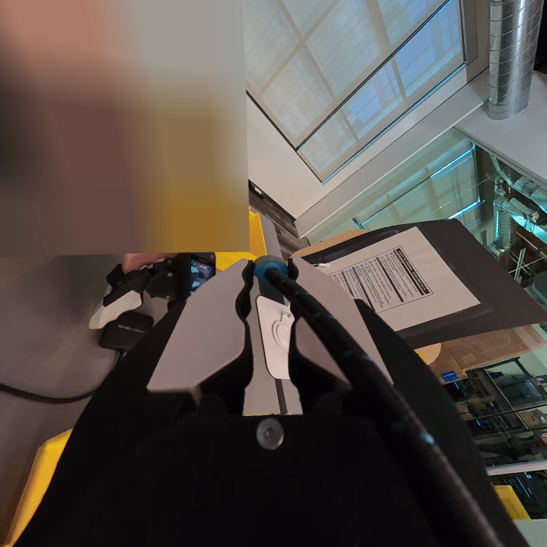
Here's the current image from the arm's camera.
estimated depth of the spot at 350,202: 3.70 m.
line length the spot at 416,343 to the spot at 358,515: 0.45 m.
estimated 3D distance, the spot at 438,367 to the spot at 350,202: 2.54 m.
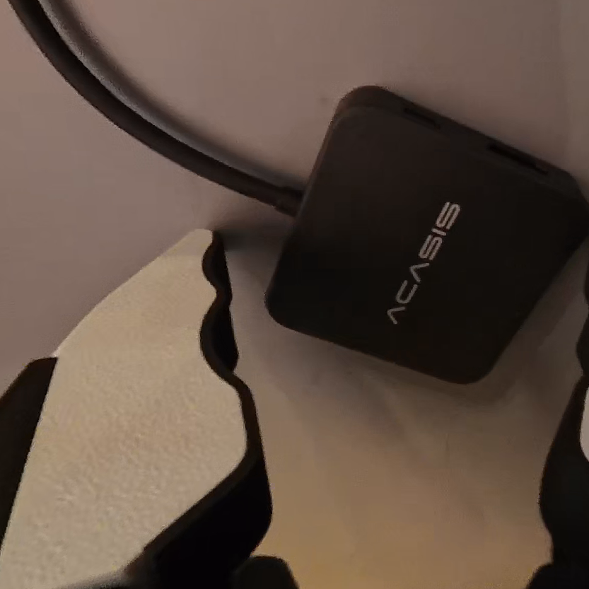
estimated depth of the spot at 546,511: 0.07 m.
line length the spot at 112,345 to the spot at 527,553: 0.18 m.
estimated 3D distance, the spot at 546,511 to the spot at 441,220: 0.07 m.
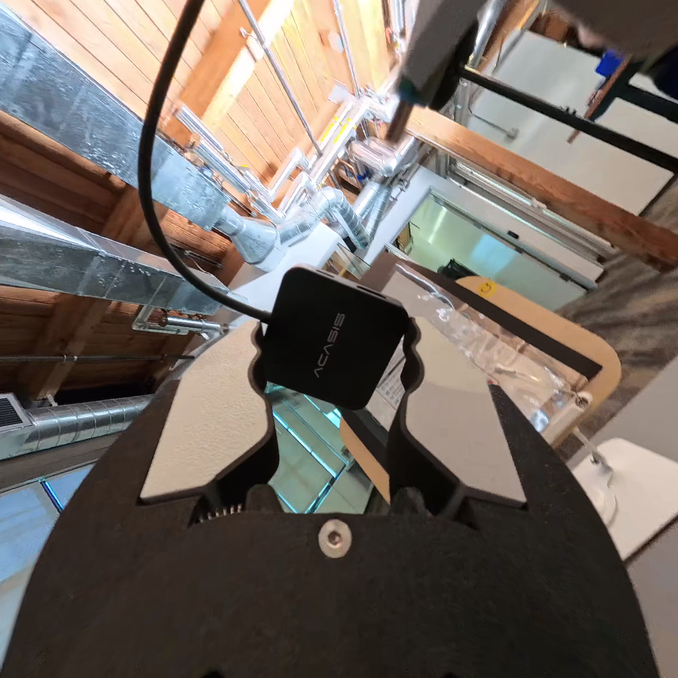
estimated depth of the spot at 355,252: 4.21 m.
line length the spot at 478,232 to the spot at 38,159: 4.38 m.
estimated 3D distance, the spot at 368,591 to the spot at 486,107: 6.05 m.
